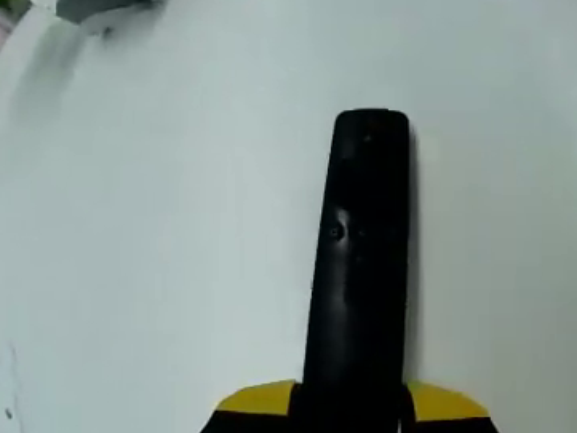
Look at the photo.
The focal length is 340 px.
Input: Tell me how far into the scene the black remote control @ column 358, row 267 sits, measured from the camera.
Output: 122mm
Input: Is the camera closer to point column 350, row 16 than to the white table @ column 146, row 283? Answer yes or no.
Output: No
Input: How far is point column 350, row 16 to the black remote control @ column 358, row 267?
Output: 189mm
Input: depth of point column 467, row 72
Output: 172mm
